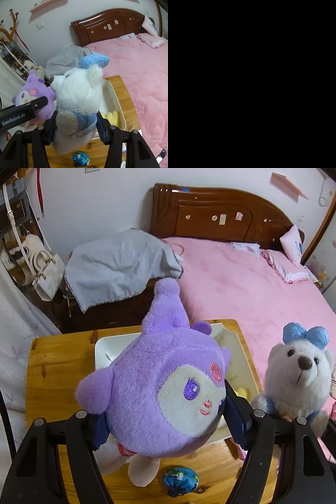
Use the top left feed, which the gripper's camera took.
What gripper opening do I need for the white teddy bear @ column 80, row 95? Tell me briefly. I'd say 0.047 m.
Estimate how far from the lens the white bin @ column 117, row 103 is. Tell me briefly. Around 0.264 m.
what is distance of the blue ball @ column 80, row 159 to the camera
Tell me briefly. I'd estimate 0.227 m.
